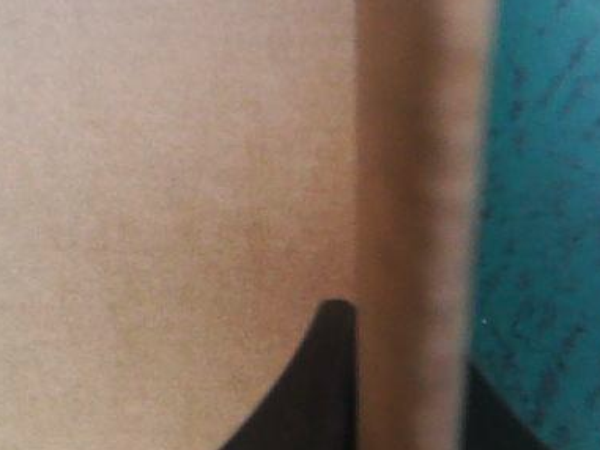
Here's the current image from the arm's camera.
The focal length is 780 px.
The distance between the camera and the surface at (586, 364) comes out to 17 cm.
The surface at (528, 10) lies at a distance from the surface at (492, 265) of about 6 cm.
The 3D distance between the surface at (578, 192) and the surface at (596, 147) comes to 1 cm.
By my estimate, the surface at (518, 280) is 17 cm from the camera.
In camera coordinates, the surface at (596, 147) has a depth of 16 cm.
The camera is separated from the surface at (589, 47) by 16 cm.
